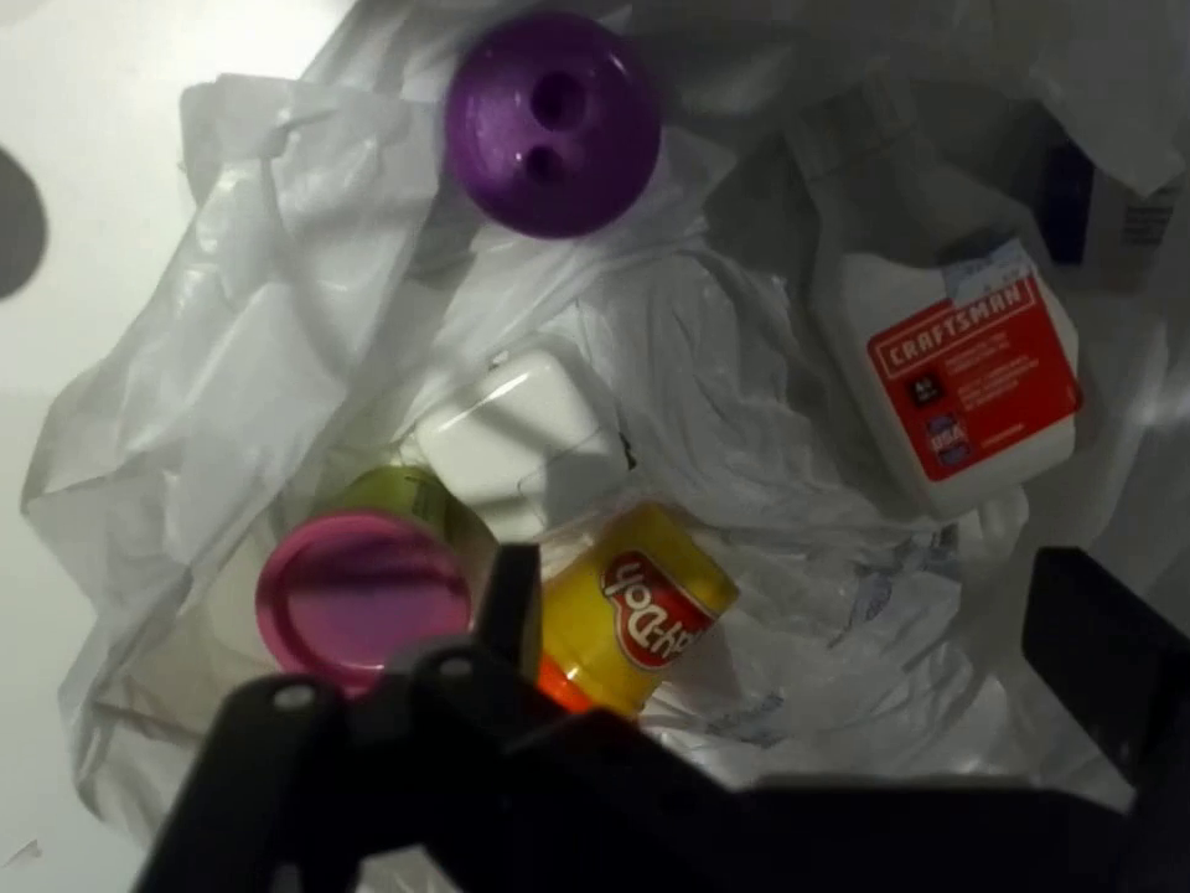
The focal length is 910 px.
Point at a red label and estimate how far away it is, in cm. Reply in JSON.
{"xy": [973, 367], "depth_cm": 23.2}
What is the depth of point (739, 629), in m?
0.281
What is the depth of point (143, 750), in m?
0.186
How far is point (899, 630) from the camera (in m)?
0.280
